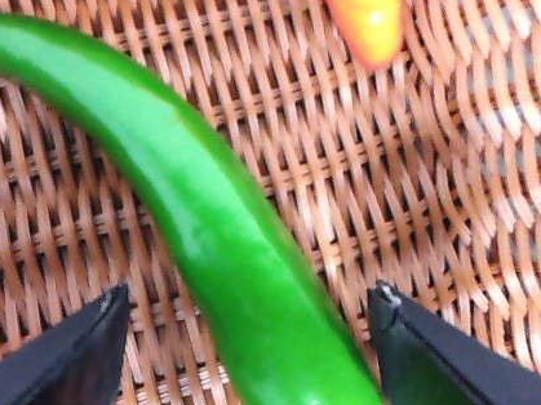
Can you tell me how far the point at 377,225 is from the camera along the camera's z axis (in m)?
0.156

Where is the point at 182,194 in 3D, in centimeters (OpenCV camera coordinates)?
(-1.8, -0.2, 12.0)

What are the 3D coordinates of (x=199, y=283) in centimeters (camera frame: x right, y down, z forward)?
(-1.5, 1.7, 12.2)

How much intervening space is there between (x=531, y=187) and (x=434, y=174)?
2.6cm

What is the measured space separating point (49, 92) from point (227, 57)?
0.156ft

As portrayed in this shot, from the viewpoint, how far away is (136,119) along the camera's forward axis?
121 millimetres

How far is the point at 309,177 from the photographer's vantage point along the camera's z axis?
155mm

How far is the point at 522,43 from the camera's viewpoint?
5.22 inches

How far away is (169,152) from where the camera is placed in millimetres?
120

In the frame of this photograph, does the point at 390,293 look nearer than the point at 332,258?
Yes

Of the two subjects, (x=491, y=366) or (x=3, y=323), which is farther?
(x=3, y=323)

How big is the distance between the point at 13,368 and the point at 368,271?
3.86 inches

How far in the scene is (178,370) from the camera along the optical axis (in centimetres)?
15.1

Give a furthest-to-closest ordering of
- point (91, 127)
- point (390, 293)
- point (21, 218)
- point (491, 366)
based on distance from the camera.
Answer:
point (21, 218), point (91, 127), point (390, 293), point (491, 366)

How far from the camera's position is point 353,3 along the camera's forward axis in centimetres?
14.1

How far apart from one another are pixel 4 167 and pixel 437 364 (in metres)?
0.116

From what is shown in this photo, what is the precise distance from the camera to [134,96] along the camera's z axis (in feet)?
0.399

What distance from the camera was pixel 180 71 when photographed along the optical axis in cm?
15.3

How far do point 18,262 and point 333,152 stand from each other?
0.086m

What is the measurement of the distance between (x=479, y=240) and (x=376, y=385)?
7.4 centimetres

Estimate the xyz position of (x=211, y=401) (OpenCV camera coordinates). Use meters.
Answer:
(-0.015, 0.051, 0.151)

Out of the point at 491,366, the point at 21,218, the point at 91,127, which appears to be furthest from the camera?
the point at 21,218

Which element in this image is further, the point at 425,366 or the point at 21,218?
the point at 21,218
